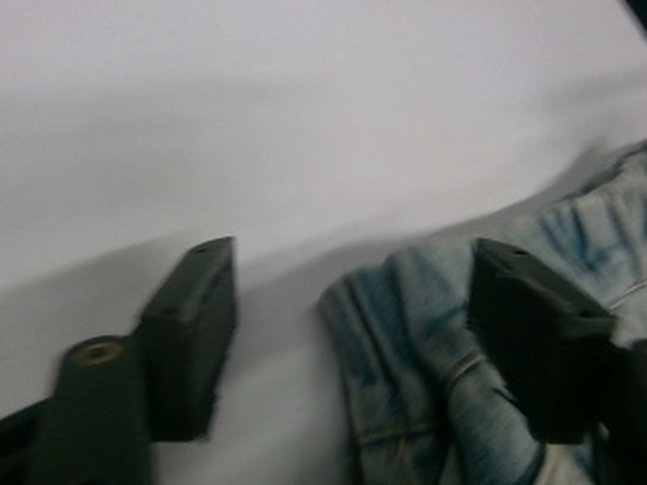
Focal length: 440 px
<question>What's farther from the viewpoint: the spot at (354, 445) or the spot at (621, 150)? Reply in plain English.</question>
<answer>As for the spot at (354, 445) and the spot at (621, 150), the farther away is the spot at (621, 150).</answer>
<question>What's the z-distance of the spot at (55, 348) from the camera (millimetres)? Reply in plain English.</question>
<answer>The z-distance from the camera to the spot at (55, 348) is 102 millimeters.</answer>
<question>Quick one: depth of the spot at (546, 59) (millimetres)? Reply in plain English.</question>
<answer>The distance from the camera to the spot at (546, 59) comes out to 280 millimeters.</answer>
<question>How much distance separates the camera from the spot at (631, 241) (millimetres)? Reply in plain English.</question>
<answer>The depth at the spot at (631, 241) is 204 millimeters.</answer>
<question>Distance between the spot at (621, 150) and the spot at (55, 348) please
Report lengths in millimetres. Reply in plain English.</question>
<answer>As the crow flies, the spot at (621, 150) to the spot at (55, 348) is 321 millimeters.</answer>
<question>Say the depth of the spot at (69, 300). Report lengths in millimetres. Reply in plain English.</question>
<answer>Measured from the camera, the spot at (69, 300) is 108 millimeters away.</answer>
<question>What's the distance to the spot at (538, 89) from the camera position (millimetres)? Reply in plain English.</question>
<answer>The depth of the spot at (538, 89) is 261 millimeters.</answer>
